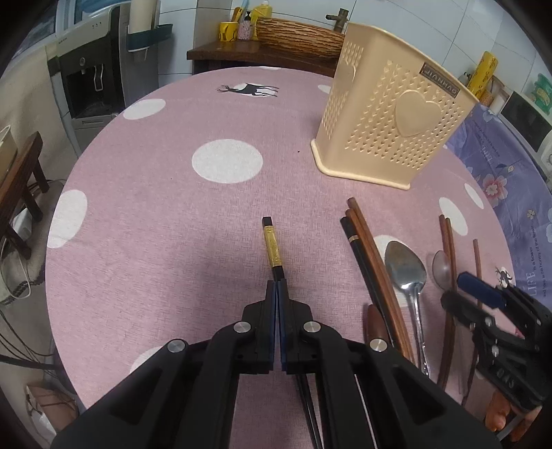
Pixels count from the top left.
What's the depth to point (439, 322) (mm)? Digits only.

143

what depth is point (299, 155) at
Give it in mm. Digits only.

220

what is distance of point (398, 129) to the camera
Give it in mm. Digits only.

156

Can you tell how far point (291, 344) is from the camera (mm)? Digits only.

72

Compute the depth of point (306, 61) in camera coordinates. Give it in mm. Digits only.

536

Does point (171, 308) appear closer to the camera than point (286, 126) in this picture?

yes

